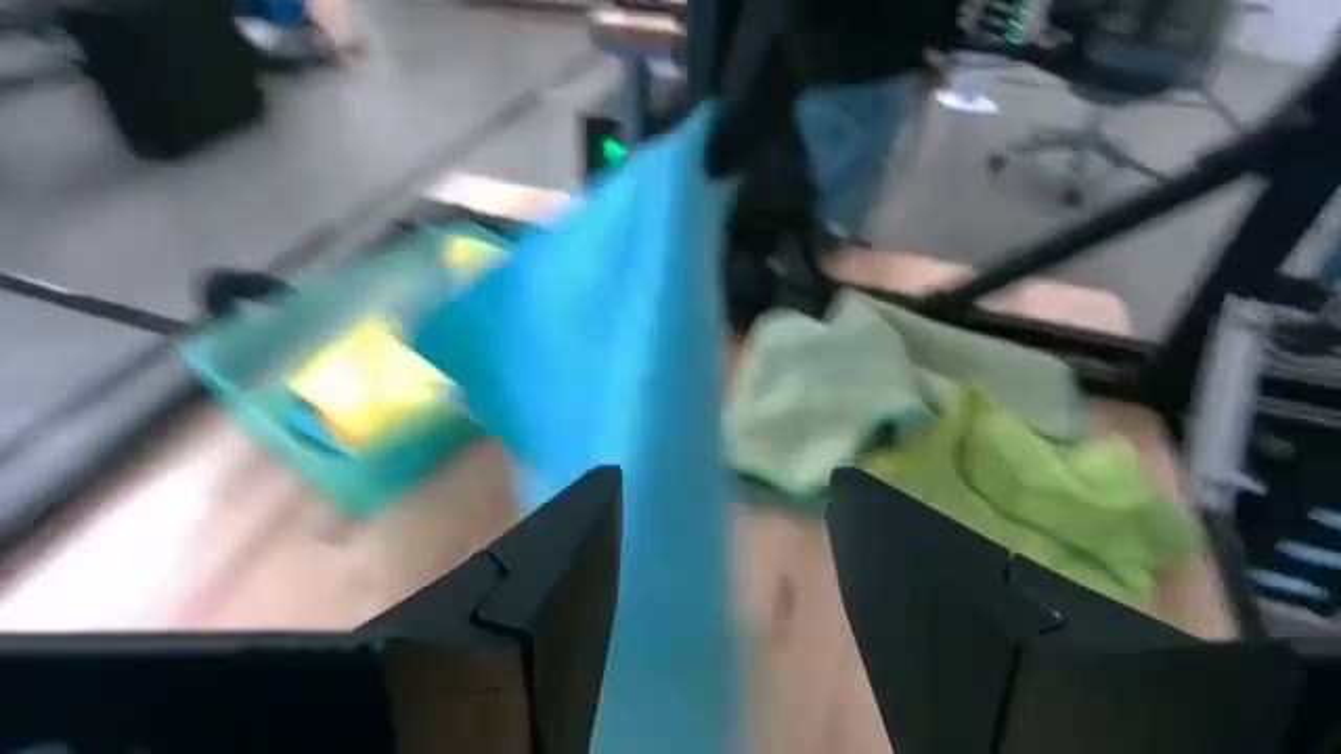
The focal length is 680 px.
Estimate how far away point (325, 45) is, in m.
3.72
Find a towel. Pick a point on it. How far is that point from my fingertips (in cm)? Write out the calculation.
Where the fingertips would meet: at (738, 501), depth ≈ 11.0 cm
Towel: at (1063, 501), depth ≈ 43.2 cm
Forward = object depth − fingertip depth = 43.2 − 11.0 = 32.2 cm
Right of the fingertips ≈ 23.9 cm
Down from the fingertips ≈ 5.7 cm
Straight-line distance = √(forward² + right² + down²) = √(32.2² + 23.9² + 5.7²) = 40.5 cm
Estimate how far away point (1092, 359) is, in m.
0.58
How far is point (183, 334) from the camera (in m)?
1.97
